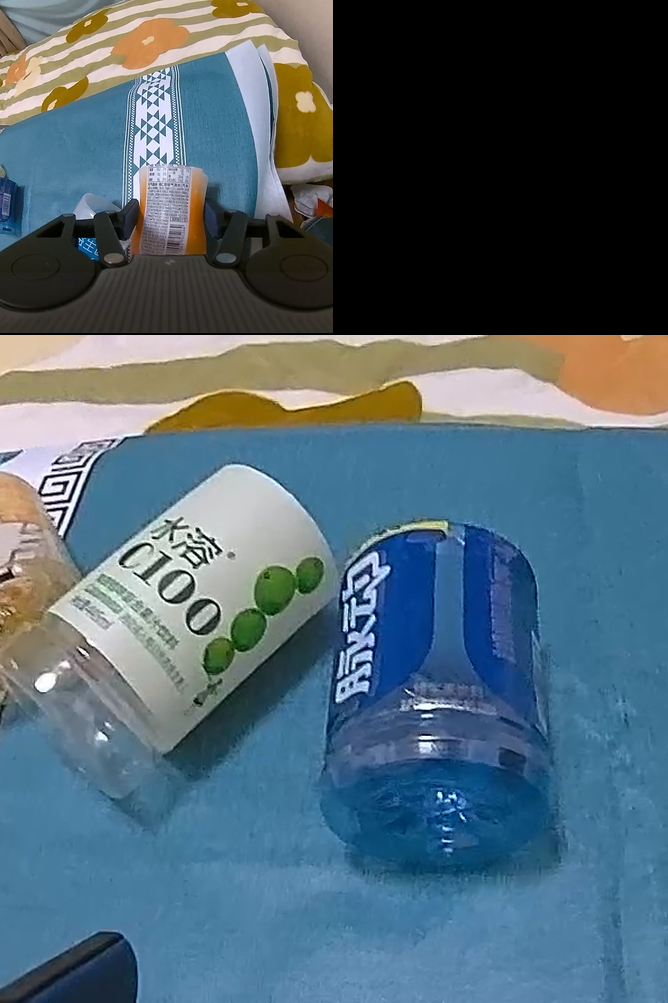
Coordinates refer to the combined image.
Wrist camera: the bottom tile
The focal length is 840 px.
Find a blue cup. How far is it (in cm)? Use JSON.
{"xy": [434, 711], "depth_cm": 21.0}
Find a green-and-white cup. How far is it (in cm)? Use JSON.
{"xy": [188, 621], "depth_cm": 24.5}
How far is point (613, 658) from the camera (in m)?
0.291
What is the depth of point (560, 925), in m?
0.242
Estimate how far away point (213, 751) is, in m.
0.282
